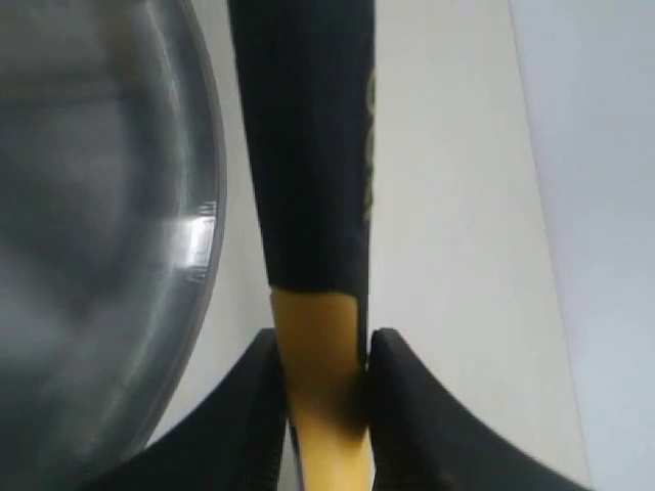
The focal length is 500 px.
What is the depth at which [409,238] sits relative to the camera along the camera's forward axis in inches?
10.91

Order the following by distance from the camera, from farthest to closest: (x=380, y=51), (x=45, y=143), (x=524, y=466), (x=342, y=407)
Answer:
(x=380, y=51) > (x=45, y=143) > (x=342, y=407) > (x=524, y=466)

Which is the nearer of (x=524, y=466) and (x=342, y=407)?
(x=524, y=466)

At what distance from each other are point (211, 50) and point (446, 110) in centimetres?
17.0

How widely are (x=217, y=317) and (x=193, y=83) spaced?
8.7cm

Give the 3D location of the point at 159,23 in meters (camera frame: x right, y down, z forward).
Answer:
(-0.058, -0.070, 0.176)

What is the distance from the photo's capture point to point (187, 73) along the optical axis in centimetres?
18.2

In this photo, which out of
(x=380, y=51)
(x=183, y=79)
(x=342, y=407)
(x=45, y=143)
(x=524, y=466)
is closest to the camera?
(x=524, y=466)

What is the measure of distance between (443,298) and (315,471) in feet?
0.642

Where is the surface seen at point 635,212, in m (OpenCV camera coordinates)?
(0.183, -0.007, 0.302)

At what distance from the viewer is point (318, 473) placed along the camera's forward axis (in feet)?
0.346

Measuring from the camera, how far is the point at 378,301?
0.253 meters

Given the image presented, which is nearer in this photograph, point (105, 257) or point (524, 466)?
point (524, 466)

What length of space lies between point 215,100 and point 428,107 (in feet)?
0.509

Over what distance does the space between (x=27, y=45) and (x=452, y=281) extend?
235mm

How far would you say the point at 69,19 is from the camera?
0.520 ft

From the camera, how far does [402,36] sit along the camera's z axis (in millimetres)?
302

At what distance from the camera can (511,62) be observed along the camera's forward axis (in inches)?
14.20

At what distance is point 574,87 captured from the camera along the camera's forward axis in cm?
32.4

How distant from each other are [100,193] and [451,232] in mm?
208

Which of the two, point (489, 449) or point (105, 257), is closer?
point (489, 449)

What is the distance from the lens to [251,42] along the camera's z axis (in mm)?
63

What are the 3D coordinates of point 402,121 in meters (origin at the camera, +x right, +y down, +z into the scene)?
(0.044, -0.059, 0.290)
